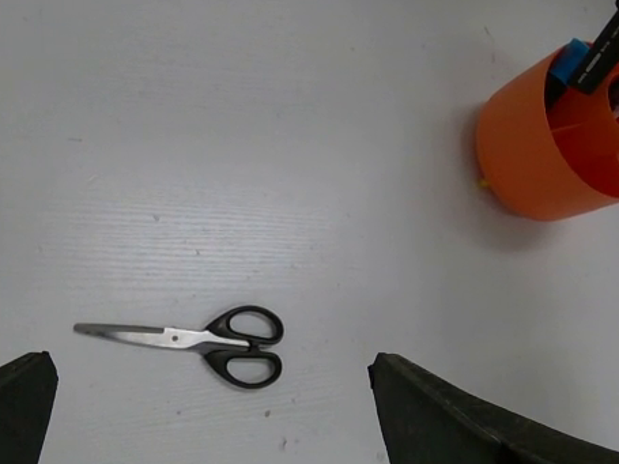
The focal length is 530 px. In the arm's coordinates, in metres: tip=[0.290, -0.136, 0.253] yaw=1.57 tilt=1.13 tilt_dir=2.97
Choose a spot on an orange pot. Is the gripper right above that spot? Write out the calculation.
Orange pot: pixel (551, 165)
Spot straight below the gripper: (107, 396)
Error right in the image ≈ 0.351 m
Error up in the image ≈ 0.192 m
Image right, in the arm's axes = (cos(yaw), sin(yaw)) = (cos(1.57), sin(1.57)) = (0.001, 1.000)
Image up, in the arm's axes = (-sin(yaw), cos(yaw)) = (-1.000, 0.001)
Move = error right × image right + error up × image up = 0.351 × (0.001, 1.000) + 0.192 × (-1.000, 0.001) = (-0.192, 0.351) m
New position = tip + move = (0.290, -0.136) + (-0.192, 0.351) = (0.098, 0.215) m
Length of the move = √((-0.192)² + 0.351²) = 0.400 m
Lined up (within 0.02 m)? 0.400 ≥ 0.02, so no
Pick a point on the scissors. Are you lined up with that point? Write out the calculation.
Scissors: pixel (219, 342)
Spot straight below the gripper: (107, 396)
Error right in the image ≈ 0.082 m
Error up in the image ≈ 0.042 m
Image right, in the arm's axes = (cos(yaw), sin(yaw)) = (cos(1.57), sin(1.57)) = (0.001, 1.000)
Image up, in the arm's axes = (-sin(yaw), cos(yaw)) = (-1.000, 0.001)
Move = error right × image right + error up × image up = 0.082 × (0.001, 1.000) + 0.042 × (-1.000, 0.001) = (-0.042, 0.082) m
New position = tip + move = (0.290, -0.136) + (-0.042, 0.082) = (0.248, -0.054) m
Length of the move = √((-0.042)² + 0.082²) = 0.092 m
Lined up (within 0.02 m)? 0.092 ≥ 0.02, so no
